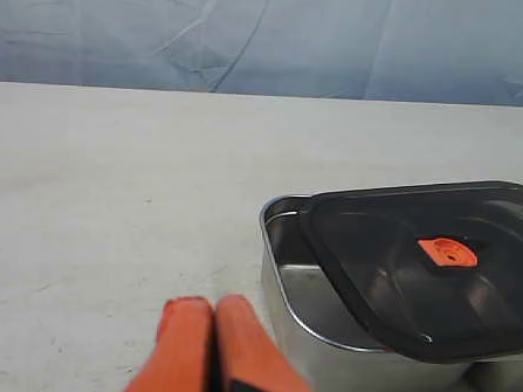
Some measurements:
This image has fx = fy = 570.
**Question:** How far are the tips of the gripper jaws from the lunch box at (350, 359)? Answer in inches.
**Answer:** 9.4

